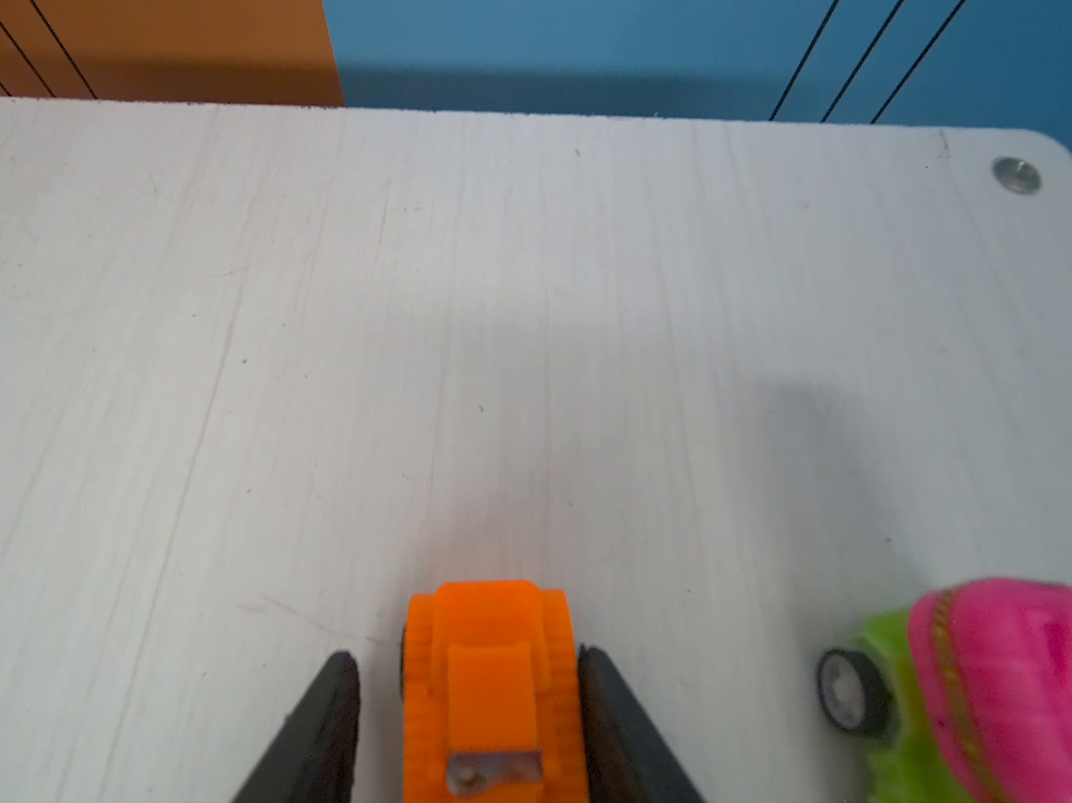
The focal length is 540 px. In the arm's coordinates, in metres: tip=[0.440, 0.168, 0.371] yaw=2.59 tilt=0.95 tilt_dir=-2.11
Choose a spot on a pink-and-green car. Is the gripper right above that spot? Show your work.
Pink-and-green car: at (1034, 719)
Going straight down, the gripper lands at: (459, 677)
Offset right in the picture ≈ 0.075 m
Offset up in the picture ≈ -0.006 m
Picture right, in the arm's axes = (cos(yaw), sin(yaw)) = (cos(2.59), sin(2.59)) = (-0.852, 0.524)
Picture up, in the arm's axes = (-sin(yaw), cos(yaw)) = (-0.524, -0.852)
Move = offset right × picture right + offset up × picture up = 0.075 × (-0.852, 0.524) + (-0.006) × (-0.524, -0.852) = (-0.061, 0.044) m
New position = tip + move = (0.440, 0.168) + (-0.061, 0.044) = (0.379, 0.212) m
Distance to move = √((-0.061)² + 0.044²) = 0.075 m
Lined up (within 0.02 m)? 0.075 ≥ 0.02, so no
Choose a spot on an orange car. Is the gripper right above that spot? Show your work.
Orange car: at (489, 719)
Going straight down, the gripper lands at: (459, 677)
Offset right in the picture ≈ 0.005 m
Offset up in the picture ≈ -0.004 m
Picture right, in the arm's axes = (cos(yaw), sin(yaw)) = (cos(2.59), sin(2.59)) = (-0.852, 0.524)
Picture up, in the arm's axes = (-sin(yaw), cos(yaw)) = (-0.524, -0.852)
Move = offset right × picture right + offset up × picture up = 0.005 × (-0.852, 0.524) + (-0.004) × (-0.524, -0.852) = (-0.002, 0.006) m
New position = tip + move = (0.440, 0.168) + (-0.002, 0.006) = (0.438, 0.174) m
Distance to move = √((-0.002)² + 0.006²) = 0.006 m
Lined up (within 0.02 m)? 0.006 < 0.02, so yes
